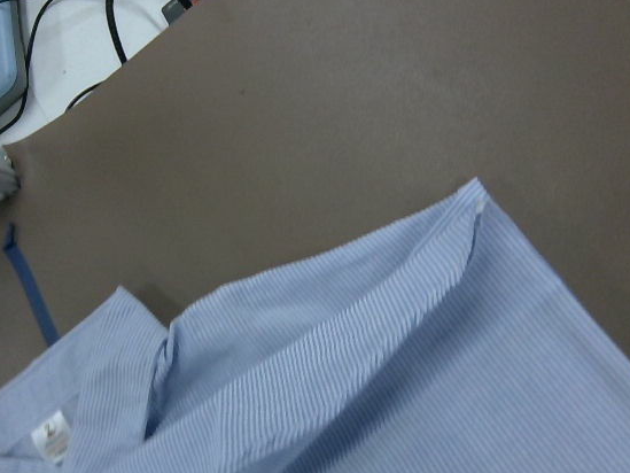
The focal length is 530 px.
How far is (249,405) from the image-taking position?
242mm

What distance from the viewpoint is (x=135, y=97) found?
1.148 ft

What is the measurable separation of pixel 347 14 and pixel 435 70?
0.223 ft

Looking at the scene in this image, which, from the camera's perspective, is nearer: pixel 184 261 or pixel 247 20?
pixel 184 261

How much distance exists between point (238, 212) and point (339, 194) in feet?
0.200

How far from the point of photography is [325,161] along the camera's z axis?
0.984ft

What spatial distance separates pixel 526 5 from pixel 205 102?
194 mm

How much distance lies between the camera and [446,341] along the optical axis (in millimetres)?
251

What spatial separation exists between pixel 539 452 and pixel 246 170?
20.8cm

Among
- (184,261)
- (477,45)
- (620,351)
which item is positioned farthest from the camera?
(184,261)

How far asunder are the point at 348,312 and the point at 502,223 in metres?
0.085

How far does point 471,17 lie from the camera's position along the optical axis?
0.293 m

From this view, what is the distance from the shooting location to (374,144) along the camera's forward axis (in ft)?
0.962

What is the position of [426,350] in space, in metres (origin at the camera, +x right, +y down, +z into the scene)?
(0.053, 0.054, 0.253)

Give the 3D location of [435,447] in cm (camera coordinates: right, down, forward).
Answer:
(5.5, 9.6, 24.4)

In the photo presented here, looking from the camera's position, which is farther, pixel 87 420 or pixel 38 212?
pixel 38 212

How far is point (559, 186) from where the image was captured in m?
0.260

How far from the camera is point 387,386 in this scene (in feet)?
0.836

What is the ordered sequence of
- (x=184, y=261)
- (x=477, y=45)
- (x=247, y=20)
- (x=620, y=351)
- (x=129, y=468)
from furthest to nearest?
(x=247, y=20) > (x=184, y=261) > (x=477, y=45) > (x=129, y=468) > (x=620, y=351)

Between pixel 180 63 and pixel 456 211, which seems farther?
pixel 180 63

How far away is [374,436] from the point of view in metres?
0.254

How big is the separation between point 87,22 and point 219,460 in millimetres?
457

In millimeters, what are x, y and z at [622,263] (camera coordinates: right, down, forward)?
(141, 12, 244)
